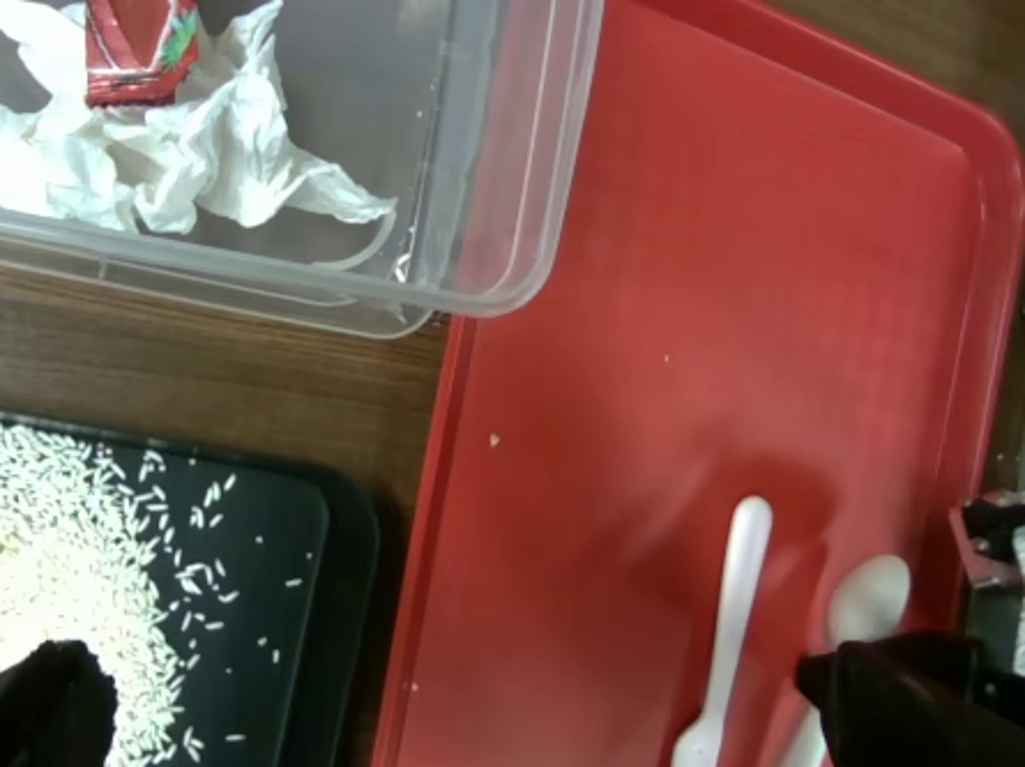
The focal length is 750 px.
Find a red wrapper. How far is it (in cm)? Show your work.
Location: (148, 79)
Opposite edges: (88, 52), (196, 52)
Apparent size = 196 - 88 = 108 px
Actual size ≈ 2.9 cm
Distance from the camera = focal length * actual size / apparent size = 750 * 2.9 / 108 = 20.1 cm
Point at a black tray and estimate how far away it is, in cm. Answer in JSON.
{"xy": [300, 507], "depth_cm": 27.7}
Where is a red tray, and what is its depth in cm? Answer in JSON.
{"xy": [752, 348], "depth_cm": 34.6}
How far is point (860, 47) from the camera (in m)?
0.362
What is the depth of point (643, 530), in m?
0.331
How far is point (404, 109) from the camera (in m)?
0.283
